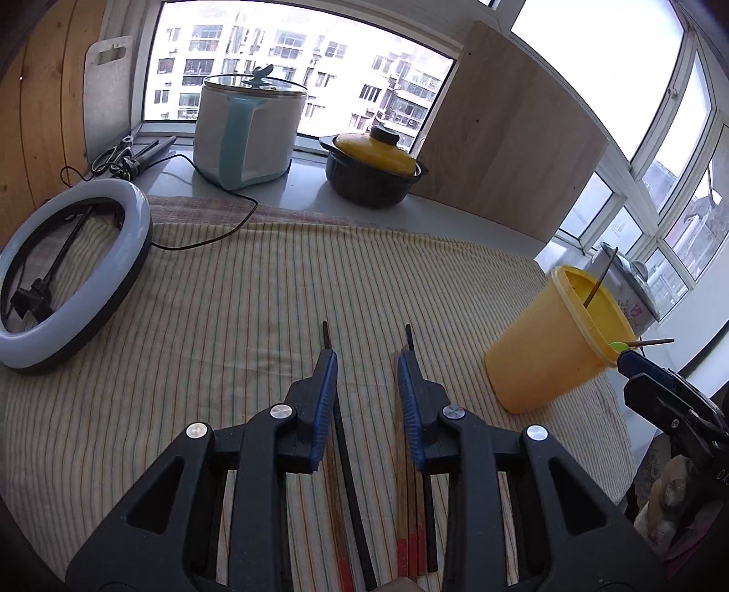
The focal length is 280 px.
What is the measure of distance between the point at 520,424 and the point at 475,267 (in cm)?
26.5

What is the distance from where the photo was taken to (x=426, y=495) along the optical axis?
6.86 inches

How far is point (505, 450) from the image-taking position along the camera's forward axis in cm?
6.3

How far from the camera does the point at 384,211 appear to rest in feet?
1.528

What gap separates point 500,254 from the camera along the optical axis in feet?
1.676

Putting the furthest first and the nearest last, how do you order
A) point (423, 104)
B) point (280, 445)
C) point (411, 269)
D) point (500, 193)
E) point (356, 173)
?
point (500, 193) > point (423, 104) > point (356, 173) > point (411, 269) > point (280, 445)

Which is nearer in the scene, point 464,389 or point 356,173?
point 464,389

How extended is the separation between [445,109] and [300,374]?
51.0 cm

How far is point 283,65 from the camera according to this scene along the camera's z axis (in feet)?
1.329

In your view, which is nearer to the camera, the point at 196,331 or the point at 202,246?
the point at 196,331

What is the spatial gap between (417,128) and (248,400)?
61.6 centimetres

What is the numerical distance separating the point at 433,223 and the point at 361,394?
0.377 meters

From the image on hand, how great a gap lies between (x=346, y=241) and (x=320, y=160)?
0.859 ft

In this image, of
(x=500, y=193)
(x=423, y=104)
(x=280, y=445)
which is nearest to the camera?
(x=280, y=445)

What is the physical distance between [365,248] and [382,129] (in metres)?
0.210

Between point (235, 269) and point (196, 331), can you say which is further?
point (235, 269)

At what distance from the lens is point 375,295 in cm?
31.2

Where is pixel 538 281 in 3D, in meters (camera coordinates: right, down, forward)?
(0.363, -0.016, 0.511)

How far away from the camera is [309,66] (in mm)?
418

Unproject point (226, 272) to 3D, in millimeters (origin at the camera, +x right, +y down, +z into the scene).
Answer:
(-139, -17, 258)

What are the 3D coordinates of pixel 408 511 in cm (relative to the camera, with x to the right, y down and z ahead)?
(3.2, 17.0, 16.3)

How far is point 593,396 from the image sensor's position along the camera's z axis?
33.1cm

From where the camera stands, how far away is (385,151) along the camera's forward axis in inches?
15.87
